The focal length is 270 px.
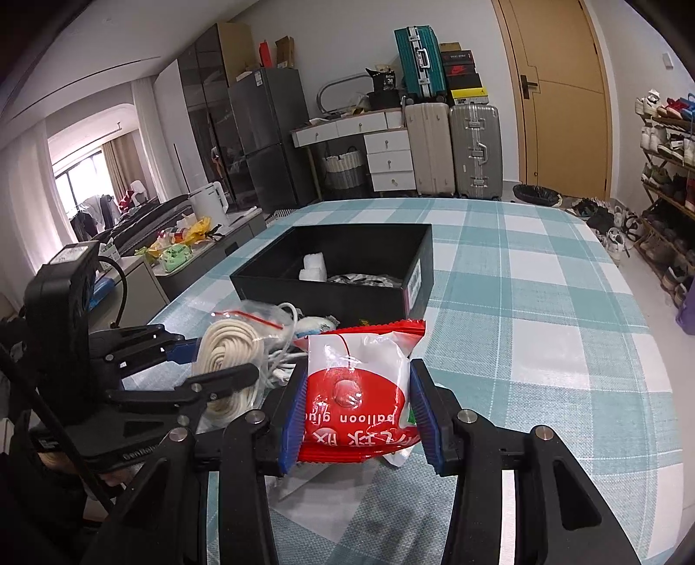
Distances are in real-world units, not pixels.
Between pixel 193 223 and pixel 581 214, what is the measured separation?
2.265 metres

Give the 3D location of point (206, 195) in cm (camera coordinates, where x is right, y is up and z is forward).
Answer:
(-69.2, 47.5, 98.4)

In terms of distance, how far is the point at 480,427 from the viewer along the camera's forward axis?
0.067m

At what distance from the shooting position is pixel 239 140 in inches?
83.97

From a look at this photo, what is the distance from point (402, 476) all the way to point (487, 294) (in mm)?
205

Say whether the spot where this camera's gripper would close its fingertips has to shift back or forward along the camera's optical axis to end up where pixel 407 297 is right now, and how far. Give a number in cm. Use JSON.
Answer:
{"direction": "forward", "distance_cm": 5.7}

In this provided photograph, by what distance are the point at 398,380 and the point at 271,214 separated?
2659 millimetres

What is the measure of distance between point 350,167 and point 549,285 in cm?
200.1

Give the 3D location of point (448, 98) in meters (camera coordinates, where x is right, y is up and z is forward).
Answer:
(0.605, 1.398, 1.378)

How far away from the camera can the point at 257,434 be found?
6.7 cm

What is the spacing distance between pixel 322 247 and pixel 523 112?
2.246m

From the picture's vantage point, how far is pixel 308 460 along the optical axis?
0.321 ft

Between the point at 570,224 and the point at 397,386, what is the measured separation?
1.619 feet

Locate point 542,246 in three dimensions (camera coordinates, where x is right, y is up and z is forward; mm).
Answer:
(271, 81, 324)

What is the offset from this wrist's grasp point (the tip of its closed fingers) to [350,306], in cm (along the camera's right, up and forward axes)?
(-0.8, 3.3, 7.4)

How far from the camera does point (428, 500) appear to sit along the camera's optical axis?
12.4 cm

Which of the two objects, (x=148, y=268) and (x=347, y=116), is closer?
(x=148, y=268)

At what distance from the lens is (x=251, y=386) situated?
171mm

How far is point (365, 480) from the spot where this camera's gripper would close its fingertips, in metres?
0.079

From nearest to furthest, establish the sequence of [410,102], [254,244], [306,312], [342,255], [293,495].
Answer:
[293,495] → [306,312] → [342,255] → [254,244] → [410,102]

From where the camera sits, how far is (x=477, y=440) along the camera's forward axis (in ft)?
0.203

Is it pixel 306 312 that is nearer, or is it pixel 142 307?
pixel 306 312

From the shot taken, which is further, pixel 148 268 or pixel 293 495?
pixel 148 268

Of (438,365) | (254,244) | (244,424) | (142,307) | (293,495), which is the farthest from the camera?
(142,307)

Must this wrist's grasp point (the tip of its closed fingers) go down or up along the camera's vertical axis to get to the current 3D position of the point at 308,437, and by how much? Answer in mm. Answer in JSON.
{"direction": "down", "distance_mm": 18}

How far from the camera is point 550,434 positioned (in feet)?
0.192

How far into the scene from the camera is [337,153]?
7.196ft
